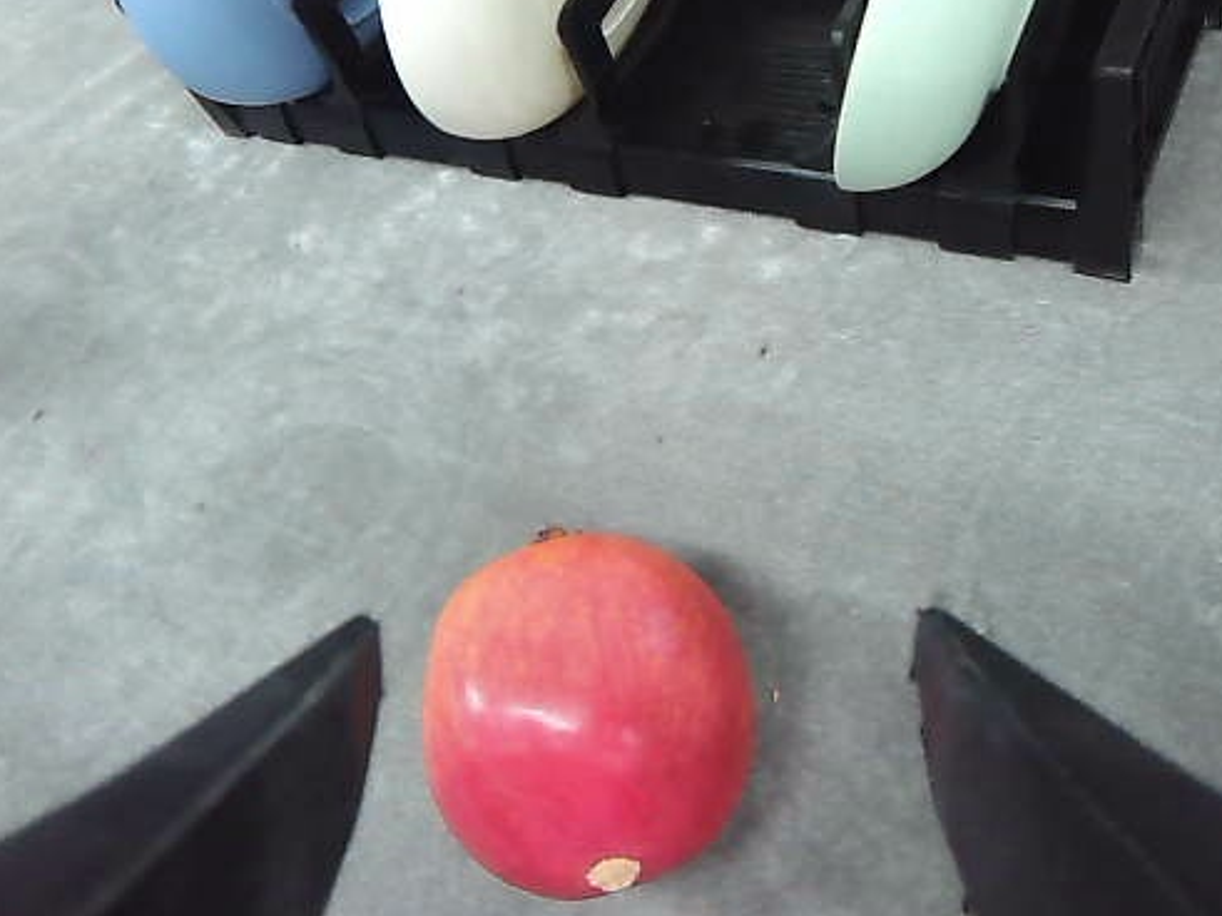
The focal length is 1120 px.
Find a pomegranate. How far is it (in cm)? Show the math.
Location: (586, 693)
Opposite edges: (589, 533), (589, 897)
Size in pixels = 897 - 533 = 364 px
True size ≈ 7.6 cm
Distance from the camera = focal length · true size / size in pixels = 1120 · 7.6 / 364 = 23.4 cm
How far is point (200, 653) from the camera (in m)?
0.357
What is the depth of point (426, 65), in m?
0.323
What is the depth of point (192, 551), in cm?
38.3
